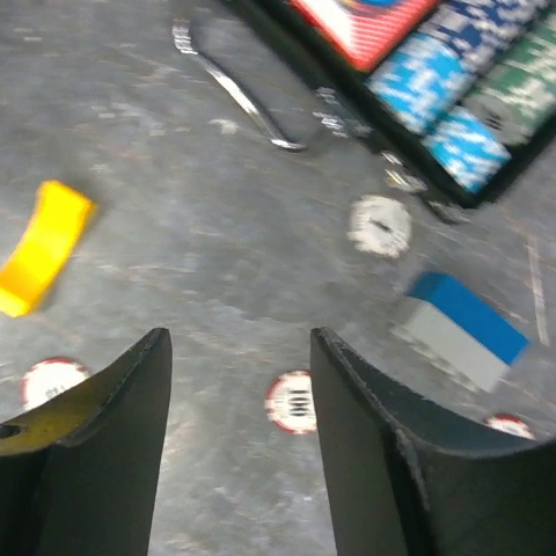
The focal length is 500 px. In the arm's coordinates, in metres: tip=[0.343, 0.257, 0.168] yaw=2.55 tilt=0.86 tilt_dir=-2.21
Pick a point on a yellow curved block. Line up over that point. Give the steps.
Yellow curved block: at (14, 292)
Going straight down, the gripper lands at: (229, 300)
Gap right in the image: about -0.121 m
Gap up in the image: about 0.006 m
Image right, in the arm's axes = (cos(yaw), sin(yaw)) = (cos(2.55), sin(2.55)) = (-0.830, 0.558)
Image up, in the arm's axes = (-sin(yaw), cos(yaw)) = (-0.558, -0.830)
Move = gap right * image right + gap up * image up = -0.121 * (-0.830, 0.558) + 0.006 * (-0.558, -0.830) = (0.097, -0.072) m
New position = tip + move = (0.343, 0.257) + (0.097, -0.072) = (0.440, 0.185) m
Length of the move = sqrt(0.097^2 + (-0.072)^2) = 0.121 m
Lined up before moving (within 0.02 m)? 0.121 >= 0.02, so no
